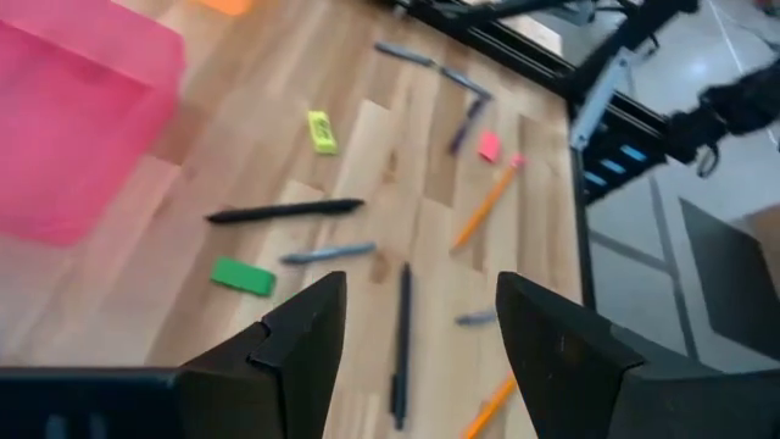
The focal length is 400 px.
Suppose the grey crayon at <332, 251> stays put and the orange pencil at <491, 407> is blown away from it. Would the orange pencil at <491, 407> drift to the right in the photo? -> yes
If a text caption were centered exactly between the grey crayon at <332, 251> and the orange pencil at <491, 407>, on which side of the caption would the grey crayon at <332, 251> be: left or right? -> left
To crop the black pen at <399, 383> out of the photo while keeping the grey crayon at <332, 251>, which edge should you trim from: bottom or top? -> bottom
